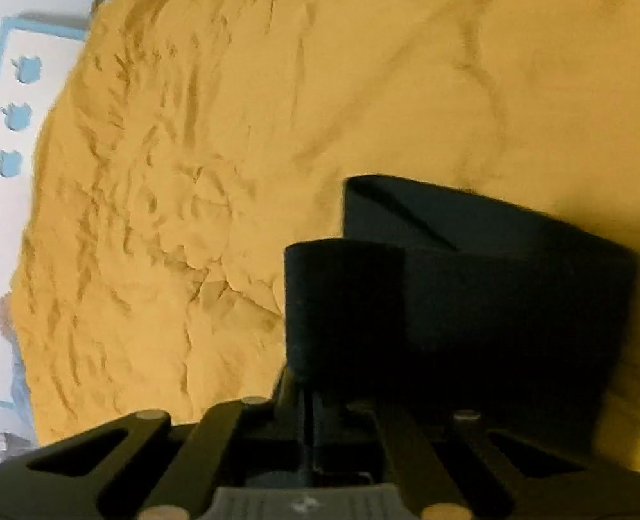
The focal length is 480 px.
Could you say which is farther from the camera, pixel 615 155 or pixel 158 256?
pixel 158 256

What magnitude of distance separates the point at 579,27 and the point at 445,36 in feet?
0.301

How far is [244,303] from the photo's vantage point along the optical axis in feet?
1.396

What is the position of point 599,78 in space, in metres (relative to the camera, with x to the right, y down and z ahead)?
(0.124, -0.081, 0.176)

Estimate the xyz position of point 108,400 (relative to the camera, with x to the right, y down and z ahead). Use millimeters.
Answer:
(-422, 281, 866)

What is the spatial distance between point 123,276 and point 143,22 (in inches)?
22.54

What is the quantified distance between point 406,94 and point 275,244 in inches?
6.62

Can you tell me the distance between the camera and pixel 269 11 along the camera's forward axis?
0.482 meters

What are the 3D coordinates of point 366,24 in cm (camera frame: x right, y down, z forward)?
(3.5, -17.4, 32.4)

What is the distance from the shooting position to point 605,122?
0.175m

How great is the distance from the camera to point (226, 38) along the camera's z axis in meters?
0.557

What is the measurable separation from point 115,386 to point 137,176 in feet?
1.269

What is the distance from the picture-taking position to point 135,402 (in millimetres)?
710

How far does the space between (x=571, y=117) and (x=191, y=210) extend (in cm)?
45.6

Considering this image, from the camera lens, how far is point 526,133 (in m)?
0.212

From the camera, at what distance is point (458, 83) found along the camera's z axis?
0.819 ft

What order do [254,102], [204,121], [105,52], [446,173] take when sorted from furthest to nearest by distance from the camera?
[105,52] > [204,121] > [254,102] > [446,173]

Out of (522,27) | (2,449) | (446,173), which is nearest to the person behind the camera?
(522,27)

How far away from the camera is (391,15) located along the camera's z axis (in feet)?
0.988

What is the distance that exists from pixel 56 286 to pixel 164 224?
74.5cm

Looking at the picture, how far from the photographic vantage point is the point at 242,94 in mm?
494

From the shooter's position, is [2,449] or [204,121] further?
[2,449]

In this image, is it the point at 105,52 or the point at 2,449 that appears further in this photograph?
the point at 2,449
